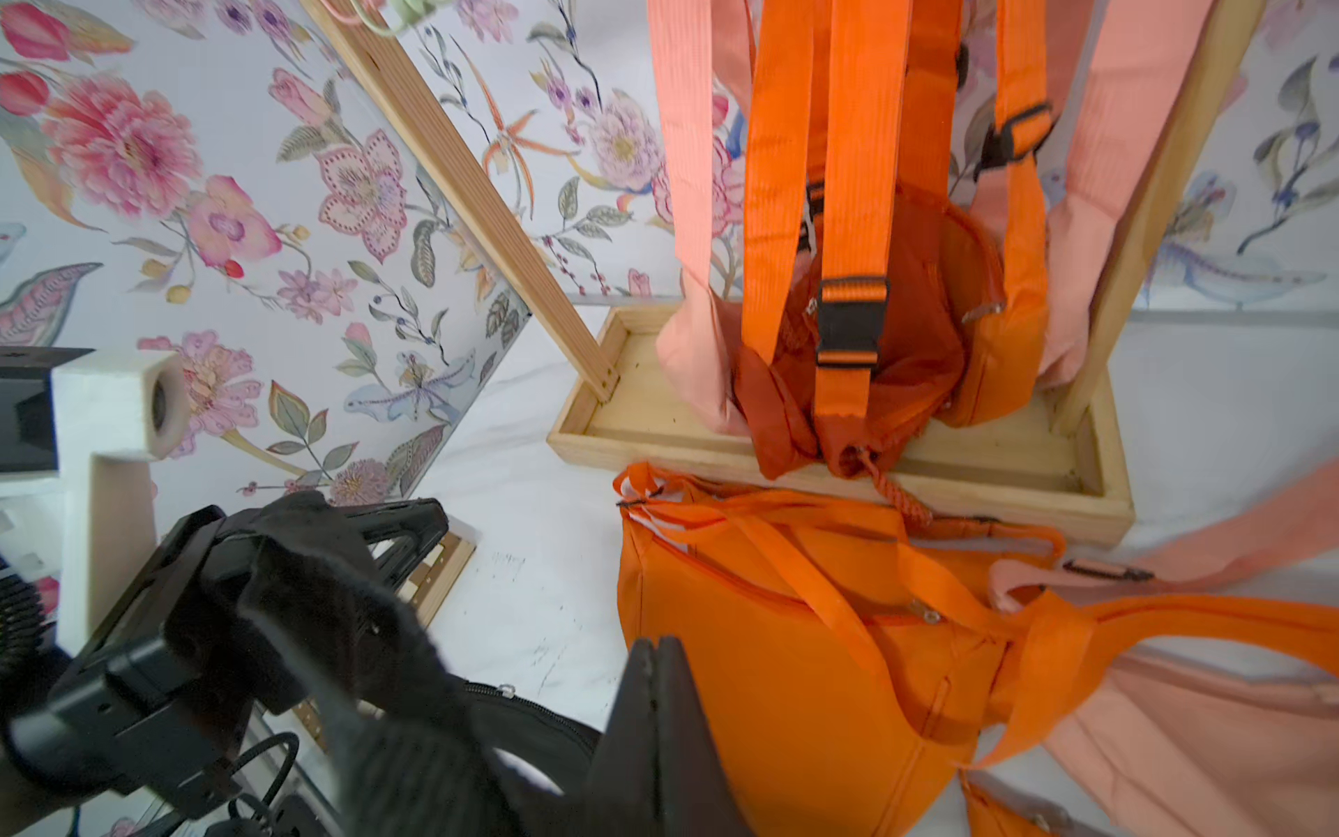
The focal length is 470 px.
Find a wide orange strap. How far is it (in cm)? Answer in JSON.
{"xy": [778, 126], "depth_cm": 26.9}
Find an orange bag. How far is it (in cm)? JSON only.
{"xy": [834, 381], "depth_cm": 34.1}
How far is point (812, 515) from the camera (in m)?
0.45
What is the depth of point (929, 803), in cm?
30.0
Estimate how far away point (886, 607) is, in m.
0.38
